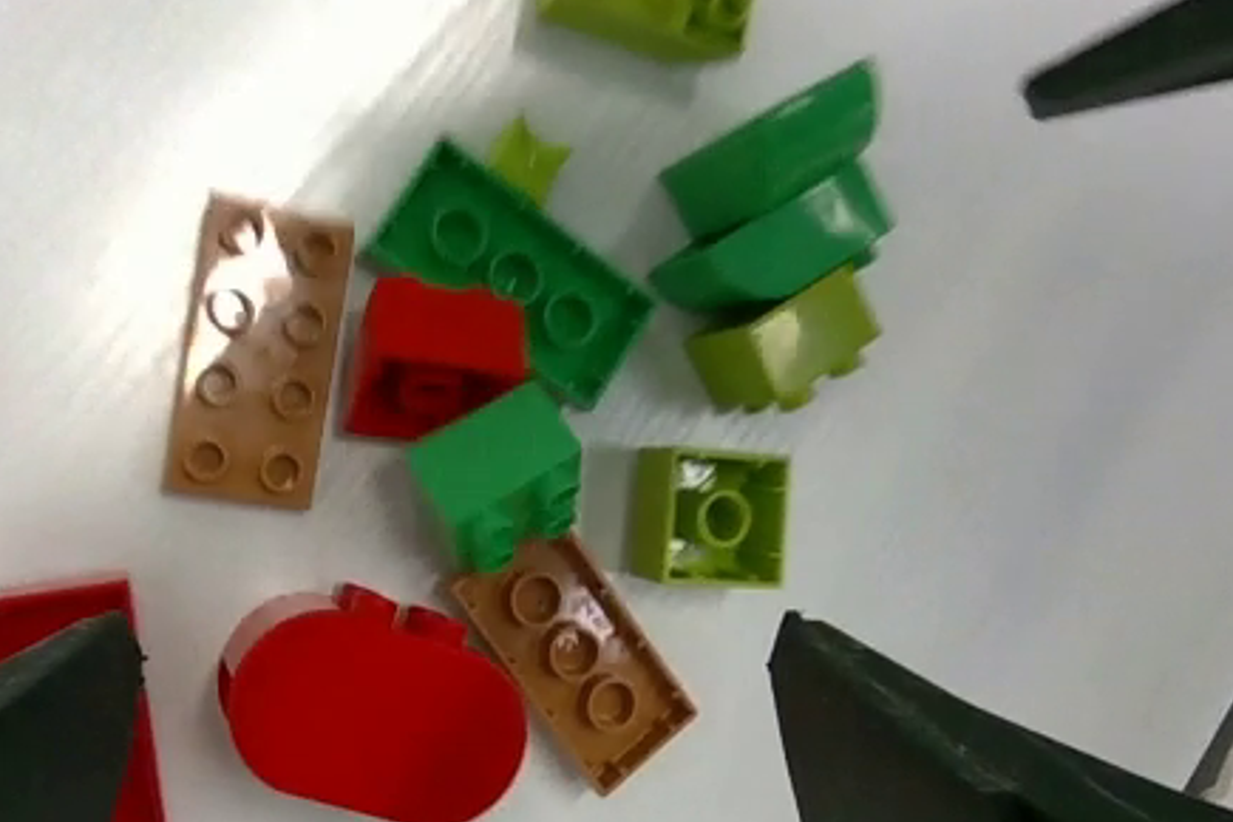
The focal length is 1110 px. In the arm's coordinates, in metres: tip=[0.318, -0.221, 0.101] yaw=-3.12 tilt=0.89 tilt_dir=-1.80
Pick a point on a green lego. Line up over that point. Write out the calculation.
Green lego: pixel (463, 228)
Spot straight below the gripper: (346, 590)
Gap right in the image ≈ 0.030 m
Gap up in the image ≈ 0.080 m
Image right, in the arm's axes = (cos(yaw), sin(yaw)) = (cos(-3.12), sin(-3.12)) = (-1.000, -0.022)
Image up, in the arm's axes = (-sin(yaw), cos(yaw)) = (0.022, -1.000)
Move = gap right * image right + gap up * image up = 0.030 * (-1.000, -0.022) + 0.080 * (0.022, -1.000) = (-0.028, -0.081) m
Goal = tip + move = (0.318, -0.221) + (-0.028, -0.081) = (0.290, -0.302) m
Length of the move = sqrt((-0.028)^2 + (-0.081)^2) = 0.086 m
Lined up before moving (within 0.02 m)? 0.086 >= 0.02, so no
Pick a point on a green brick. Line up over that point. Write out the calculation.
Green brick: pixel (707, 505)
Spot straight below the gripper: (346, 590)
Gap right in the image ≈ 0.089 m
Gap up in the image ≈ 0.017 m
Image right, in the arm's axes = (cos(yaw), sin(yaw)) = (cos(-3.12), sin(-3.12)) = (-1.000, -0.022)
Image up, in the arm's axes = (-sin(yaw), cos(yaw)) = (0.022, -1.000)
Move = gap right * image right + gap up * image up = 0.089 * (-1.000, -0.022) + 0.017 * (0.022, -1.000) = (-0.089, -0.019) m
Goal = tip + move = (0.318, -0.221) + (-0.089, -0.019) = (0.229, -0.240) m
Length of the move = sqrt((-0.089)^2 + (-0.019)^2) = 0.091 m
Lined up before moving (within 0.02 m)? 0.091 >= 0.02, so no
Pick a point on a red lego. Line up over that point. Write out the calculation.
Red lego: pixel (437, 355)
Spot straight below the gripper: (346, 590)
Gap right in the image ≈ 0.016 m
Gap up in the image ≈ 0.048 m
Image right, in the arm's axes = (cos(yaw), sin(yaw)) = (cos(-3.12), sin(-3.12)) = (-1.000, -0.022)
Image up, in the arm's axes = (-sin(yaw), cos(yaw)) = (0.022, -1.000)
Move = gap right * image right + gap up * image up = 0.016 * (-1.000, -0.022) + 0.048 * (0.022, -1.000) = (-0.015, -0.048) m
Goal = tip + move = (0.318, -0.221) + (-0.015, -0.048) = (0.303, -0.269) m
Length of the move = sqrt((-0.015)^2 + (-0.048)^2) = 0.050 m
Lined up before moving (within 0.02 m)? 0.050 >= 0.02, so no
